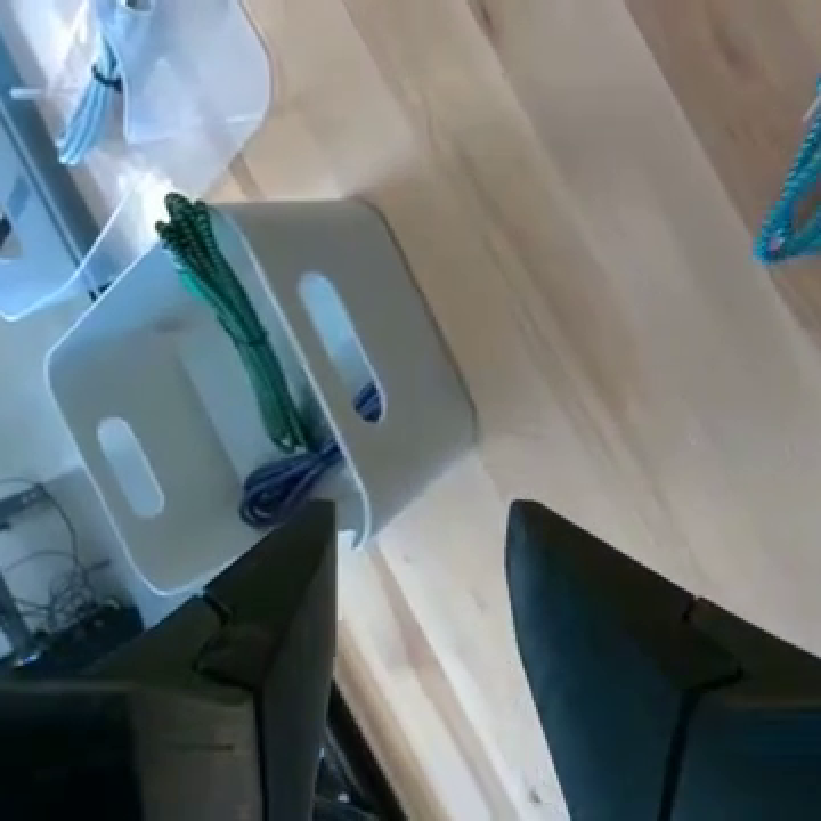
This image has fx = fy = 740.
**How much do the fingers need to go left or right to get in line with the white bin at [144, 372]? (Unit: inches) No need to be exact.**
left by 5 inches

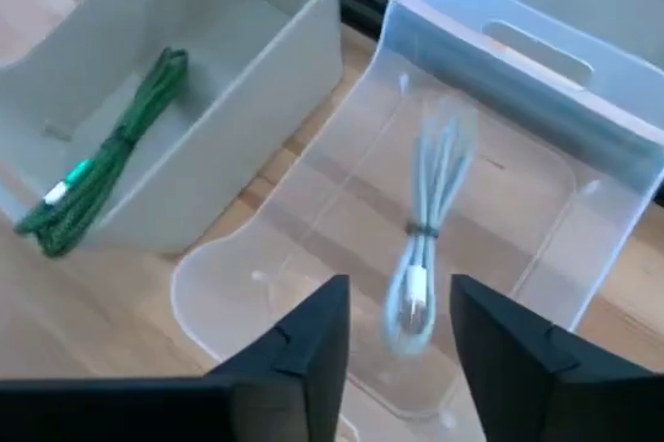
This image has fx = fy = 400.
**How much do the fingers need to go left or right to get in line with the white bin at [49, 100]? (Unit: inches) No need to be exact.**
left by 8 inches

